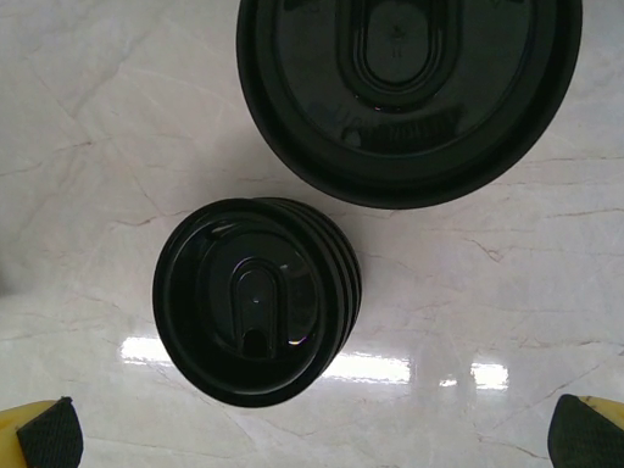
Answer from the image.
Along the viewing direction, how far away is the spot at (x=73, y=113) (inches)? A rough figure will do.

About 10 inches

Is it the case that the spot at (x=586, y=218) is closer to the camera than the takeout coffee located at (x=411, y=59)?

No

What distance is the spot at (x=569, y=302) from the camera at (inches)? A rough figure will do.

About 9 inches

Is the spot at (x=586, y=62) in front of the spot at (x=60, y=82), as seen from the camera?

Yes

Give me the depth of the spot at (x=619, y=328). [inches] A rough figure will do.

About 9 inches

